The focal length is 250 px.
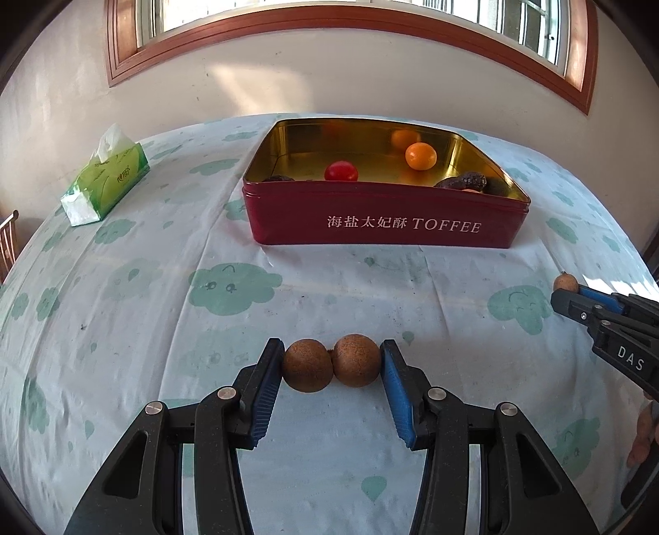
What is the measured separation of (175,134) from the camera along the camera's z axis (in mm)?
417

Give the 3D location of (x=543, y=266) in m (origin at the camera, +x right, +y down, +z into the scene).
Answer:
(0.200, -0.011, 0.176)

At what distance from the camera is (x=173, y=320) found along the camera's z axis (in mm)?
140

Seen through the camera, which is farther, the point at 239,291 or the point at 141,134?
the point at 141,134

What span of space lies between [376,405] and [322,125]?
0.29m

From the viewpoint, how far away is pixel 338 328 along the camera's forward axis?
0.463 ft

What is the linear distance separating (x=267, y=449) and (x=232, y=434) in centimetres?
4.9

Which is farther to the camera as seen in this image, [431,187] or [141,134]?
[141,134]

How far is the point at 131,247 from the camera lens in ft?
0.61

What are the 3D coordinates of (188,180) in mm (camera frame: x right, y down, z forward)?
(-179, -124, 264)

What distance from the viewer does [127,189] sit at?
0.26 m

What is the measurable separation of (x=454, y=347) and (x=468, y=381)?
22 millimetres

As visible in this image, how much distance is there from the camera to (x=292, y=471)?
0.09 metres

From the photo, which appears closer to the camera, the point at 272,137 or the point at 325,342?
the point at 325,342

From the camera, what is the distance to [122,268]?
0.17 m

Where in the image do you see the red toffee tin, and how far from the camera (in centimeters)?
(382, 217), 16.9 centimeters

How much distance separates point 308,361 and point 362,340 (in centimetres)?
2.6

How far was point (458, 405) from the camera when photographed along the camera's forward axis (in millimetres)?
67
